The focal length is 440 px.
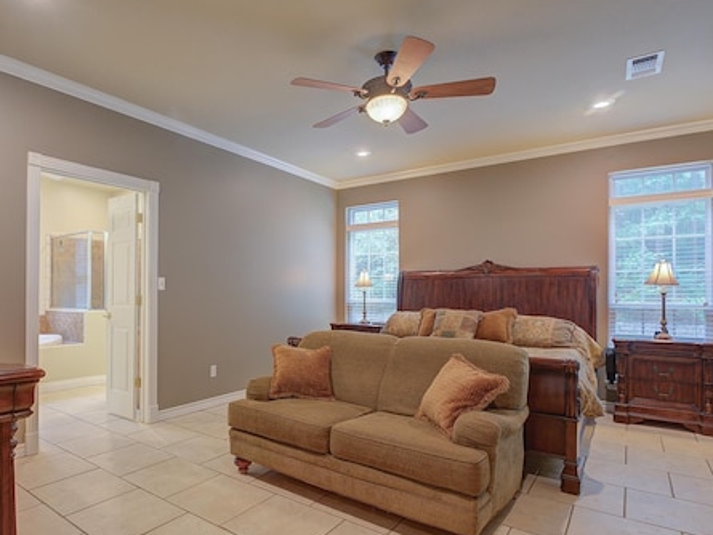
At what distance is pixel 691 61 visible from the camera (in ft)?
11.8

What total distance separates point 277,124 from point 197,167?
95 centimetres

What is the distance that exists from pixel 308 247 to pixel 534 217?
9.15 ft

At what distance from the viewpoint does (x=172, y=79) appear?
3340 mm

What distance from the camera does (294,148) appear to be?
5067 millimetres

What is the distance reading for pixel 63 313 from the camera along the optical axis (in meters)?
5.79

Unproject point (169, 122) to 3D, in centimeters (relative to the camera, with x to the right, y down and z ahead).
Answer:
(-183, -139, 410)

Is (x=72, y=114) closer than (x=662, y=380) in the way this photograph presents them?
Yes

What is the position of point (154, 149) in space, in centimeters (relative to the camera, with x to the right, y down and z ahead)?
(-193, -111, 399)

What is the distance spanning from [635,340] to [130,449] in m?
4.66

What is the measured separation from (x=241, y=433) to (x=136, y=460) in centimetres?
89

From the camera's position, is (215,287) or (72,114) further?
(215,287)

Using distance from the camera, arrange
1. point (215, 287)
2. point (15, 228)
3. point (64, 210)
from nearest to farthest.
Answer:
point (15, 228) → point (215, 287) → point (64, 210)

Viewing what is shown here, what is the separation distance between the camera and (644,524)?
2.54 meters

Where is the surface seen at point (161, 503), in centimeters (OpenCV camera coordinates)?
(-116, 140, 238)

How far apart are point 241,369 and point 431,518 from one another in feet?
10.5

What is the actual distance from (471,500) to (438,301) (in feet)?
12.4

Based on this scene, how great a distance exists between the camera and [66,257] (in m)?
5.87

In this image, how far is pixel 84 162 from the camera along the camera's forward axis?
338cm

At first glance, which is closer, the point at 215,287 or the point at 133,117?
the point at 133,117

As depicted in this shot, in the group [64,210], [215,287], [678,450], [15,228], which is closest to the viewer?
[15,228]

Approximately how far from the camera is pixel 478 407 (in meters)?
2.50

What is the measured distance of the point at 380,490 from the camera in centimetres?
232
